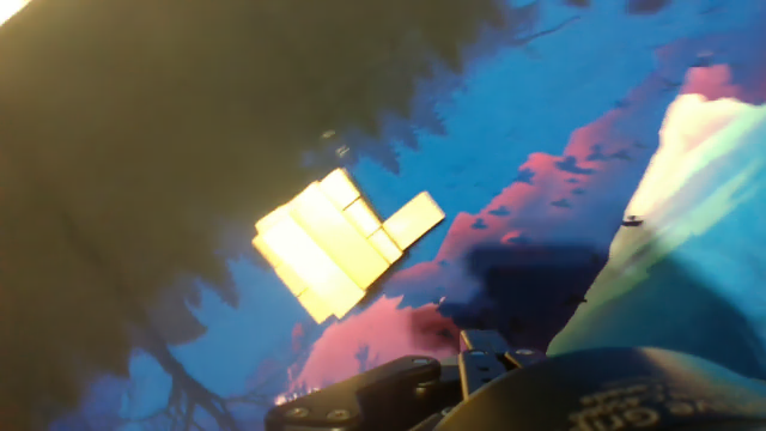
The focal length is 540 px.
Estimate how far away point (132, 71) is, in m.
0.433
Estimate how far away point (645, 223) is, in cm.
44.3
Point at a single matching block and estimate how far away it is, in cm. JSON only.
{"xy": [414, 220], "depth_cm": 40.2}
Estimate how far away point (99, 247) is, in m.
0.441
